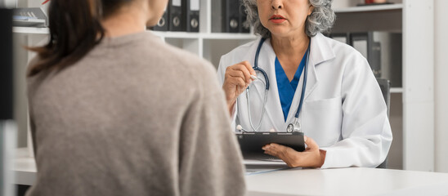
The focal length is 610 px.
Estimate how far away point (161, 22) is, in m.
2.922
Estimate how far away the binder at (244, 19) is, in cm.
321.7
